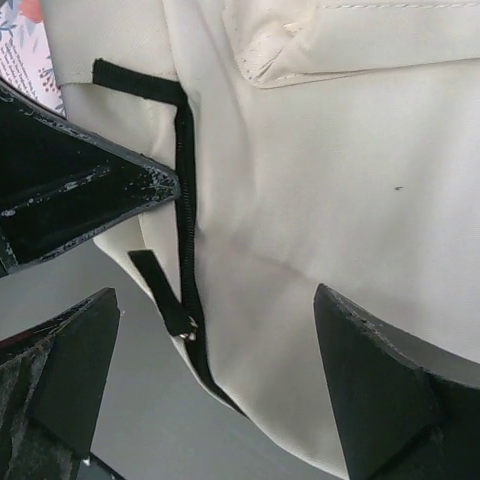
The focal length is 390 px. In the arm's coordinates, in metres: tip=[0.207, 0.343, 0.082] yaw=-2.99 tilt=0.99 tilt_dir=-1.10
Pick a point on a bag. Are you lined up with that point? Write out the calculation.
Bag: at (354, 145)
Going straight down, the gripper lands at: (262, 288)
Gap right in the picture ≈ 0.045 m
Gap up in the picture ≈ 0.065 m
Picture right, in the arm's axes = (cos(yaw), sin(yaw)) = (cos(-2.99), sin(-2.99)) = (-0.989, -0.151)
Picture up, in the arm's axes = (-sin(yaw), cos(yaw)) = (0.151, -0.989)
Move = gap right × picture right + gap up × picture up = 0.045 × (-0.989, -0.151) + 0.065 × (0.151, -0.989) = (-0.035, -0.071) m
Target = tip + move = (0.207, 0.343) + (-0.035, -0.071) = (0.172, 0.272) m
Length of the move = √((-0.035)² + (-0.071)²) = 0.079 m
Lined up (within 0.02 m)? 0.079 ≥ 0.02, so no
